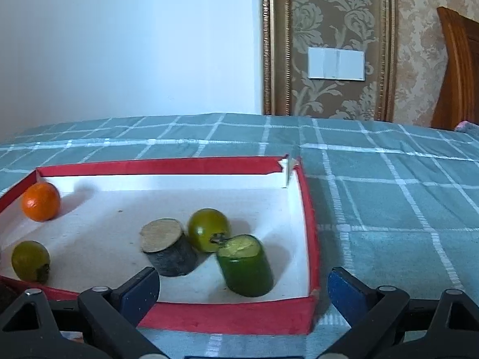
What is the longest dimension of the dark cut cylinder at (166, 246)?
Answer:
44 mm
